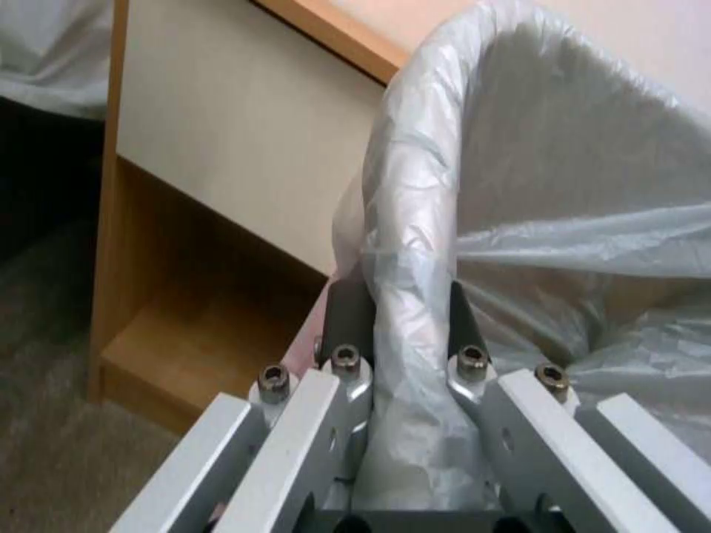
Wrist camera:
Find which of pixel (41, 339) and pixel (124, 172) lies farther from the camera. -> It's pixel (41, 339).
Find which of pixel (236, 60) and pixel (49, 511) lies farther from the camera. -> It's pixel (49, 511).
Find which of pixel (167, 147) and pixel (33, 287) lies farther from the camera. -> It's pixel (33, 287).
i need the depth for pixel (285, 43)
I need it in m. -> It's roughly 0.280 m from the lens.
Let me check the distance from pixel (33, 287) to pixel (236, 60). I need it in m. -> 0.475 m
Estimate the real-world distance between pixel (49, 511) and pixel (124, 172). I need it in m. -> The distance is about 0.283 m.
